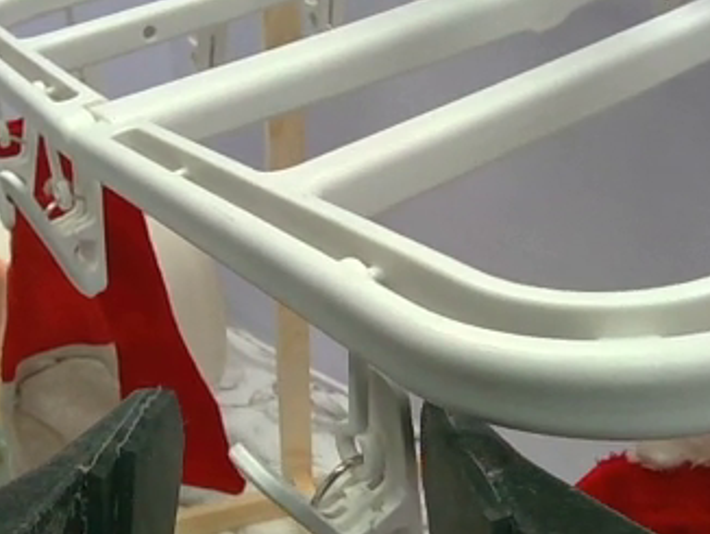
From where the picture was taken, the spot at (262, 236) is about 0.15m away.
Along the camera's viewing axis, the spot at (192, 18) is 0.31m out.
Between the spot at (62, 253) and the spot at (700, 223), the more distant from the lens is the spot at (700, 223).
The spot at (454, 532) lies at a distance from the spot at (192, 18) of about 0.25m.
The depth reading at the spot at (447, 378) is 0.12m.
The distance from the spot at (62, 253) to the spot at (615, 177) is 0.36m.
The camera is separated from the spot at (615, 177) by 0.58m.
